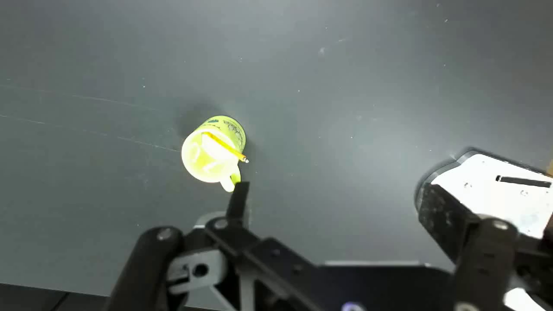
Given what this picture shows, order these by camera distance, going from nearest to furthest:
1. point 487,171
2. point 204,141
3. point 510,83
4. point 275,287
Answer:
point 275,287 < point 204,141 < point 510,83 < point 487,171

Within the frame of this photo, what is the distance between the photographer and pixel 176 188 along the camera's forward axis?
619mm

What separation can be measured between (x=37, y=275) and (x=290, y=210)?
592mm

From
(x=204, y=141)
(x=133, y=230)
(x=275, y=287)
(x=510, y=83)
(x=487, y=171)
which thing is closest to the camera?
(x=275, y=287)

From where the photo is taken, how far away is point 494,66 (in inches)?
20.30

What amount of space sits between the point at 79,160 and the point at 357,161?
524mm

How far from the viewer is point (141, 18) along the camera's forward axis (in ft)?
1.66

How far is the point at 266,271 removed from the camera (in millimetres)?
85

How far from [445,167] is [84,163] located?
2.212 ft

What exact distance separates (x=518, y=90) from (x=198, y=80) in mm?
536

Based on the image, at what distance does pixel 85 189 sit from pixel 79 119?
0.15m

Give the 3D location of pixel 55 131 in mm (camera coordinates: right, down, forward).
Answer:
(-410, -46, 583)

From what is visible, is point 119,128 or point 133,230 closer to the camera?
point 119,128

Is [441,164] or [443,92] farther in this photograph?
[441,164]

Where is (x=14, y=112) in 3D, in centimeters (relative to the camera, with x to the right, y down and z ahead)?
(-47.7, -8.0, 57.3)

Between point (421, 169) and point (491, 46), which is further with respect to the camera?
point (421, 169)

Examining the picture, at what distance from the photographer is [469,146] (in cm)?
56.6

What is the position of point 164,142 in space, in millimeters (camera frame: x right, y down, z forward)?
(-210, -26, 584)

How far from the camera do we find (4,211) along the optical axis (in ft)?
2.14

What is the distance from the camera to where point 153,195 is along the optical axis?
2.052ft

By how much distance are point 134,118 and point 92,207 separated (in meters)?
0.22

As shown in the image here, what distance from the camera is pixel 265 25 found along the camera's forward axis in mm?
505

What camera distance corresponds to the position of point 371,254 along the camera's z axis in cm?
66.2
